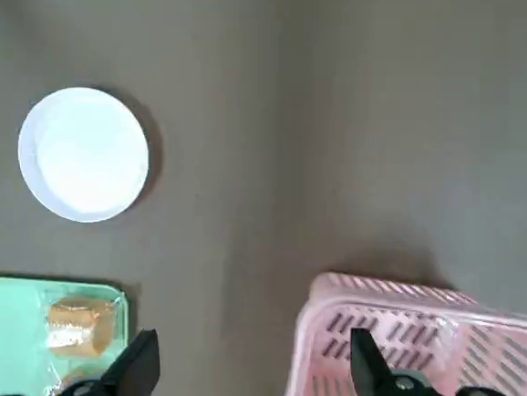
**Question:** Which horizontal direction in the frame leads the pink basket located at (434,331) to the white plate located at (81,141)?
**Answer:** Left

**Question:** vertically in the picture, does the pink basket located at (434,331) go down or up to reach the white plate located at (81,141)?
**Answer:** Up

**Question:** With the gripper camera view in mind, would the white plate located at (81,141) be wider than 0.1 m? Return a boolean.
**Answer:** True

